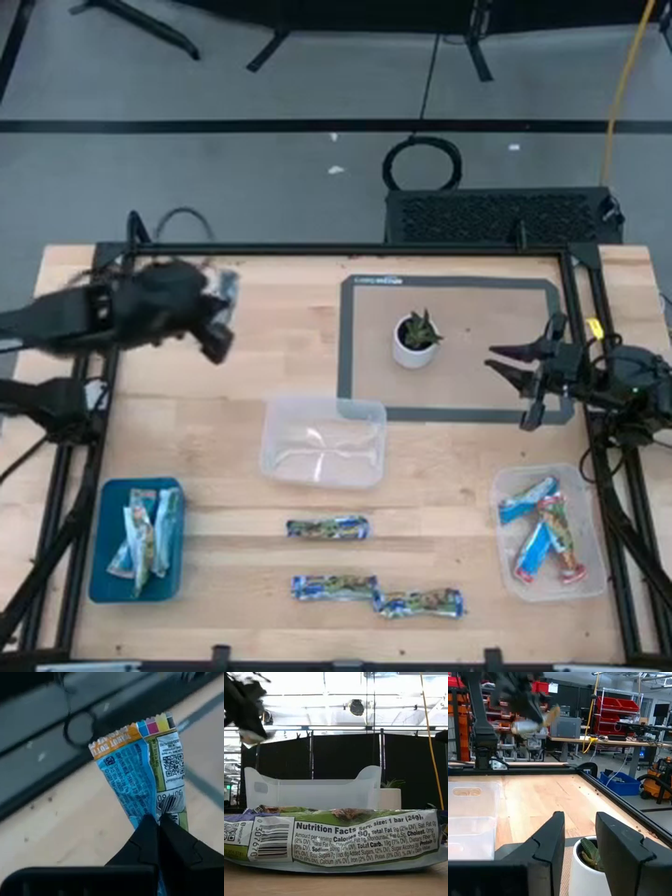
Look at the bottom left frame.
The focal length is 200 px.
what is distance between the wrapper located at (153, 810) and pixel (73, 822)
Give it in inches.
10.0

Given pixel (199, 850) and the blue-wrapped granola bar located at (133, 771), return the one farther from the camera.
blue-wrapped granola bar located at (133, 771)

Guess how far pixel (190, 732) is from the lens. Give it in inches.
16.7

distance camera pixel (141, 799)
Give it in inches.
4.0

Which is farther away in this picture, pixel (174, 799) or pixel (73, 822)?
pixel (73, 822)

